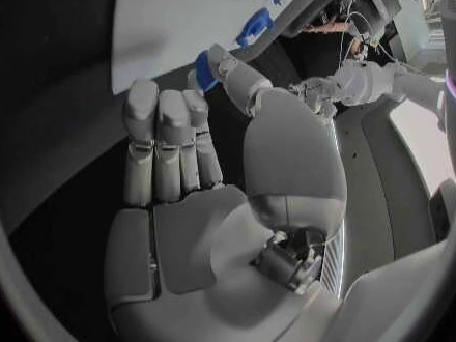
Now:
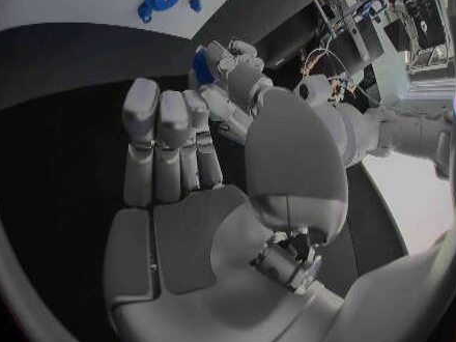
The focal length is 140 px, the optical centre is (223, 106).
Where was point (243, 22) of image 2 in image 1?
[284, 18]
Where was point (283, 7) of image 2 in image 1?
out of view
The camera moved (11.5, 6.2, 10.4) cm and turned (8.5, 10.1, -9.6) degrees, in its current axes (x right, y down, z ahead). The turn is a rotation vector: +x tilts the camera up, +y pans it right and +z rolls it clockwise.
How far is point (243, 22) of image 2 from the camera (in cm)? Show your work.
Match in image 1: (284, 18)
Lens distortion: too large to triangulate
Estimated depth ≈ 42.3 cm
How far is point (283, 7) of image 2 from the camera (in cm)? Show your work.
Match in image 1: out of view, so can't triangulate
Estimated depth ≈ 45.4 cm
